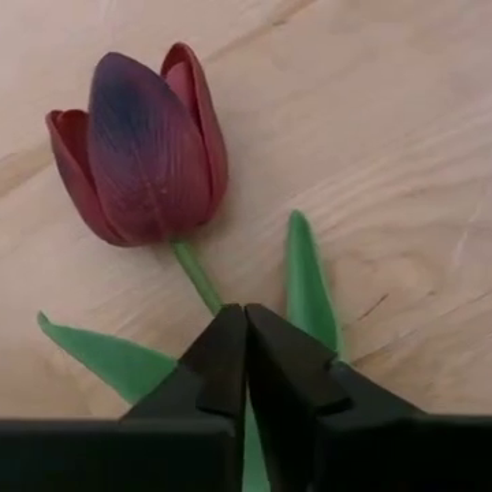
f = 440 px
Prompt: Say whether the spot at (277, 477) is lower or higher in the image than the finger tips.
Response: lower

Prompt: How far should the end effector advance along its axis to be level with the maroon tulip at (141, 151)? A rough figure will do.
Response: roughly 8 mm

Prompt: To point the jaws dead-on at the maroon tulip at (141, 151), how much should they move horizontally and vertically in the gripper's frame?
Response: left: 24 mm / up: 42 mm

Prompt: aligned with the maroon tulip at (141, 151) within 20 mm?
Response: no

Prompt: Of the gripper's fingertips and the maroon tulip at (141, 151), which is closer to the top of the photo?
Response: the maroon tulip at (141, 151)

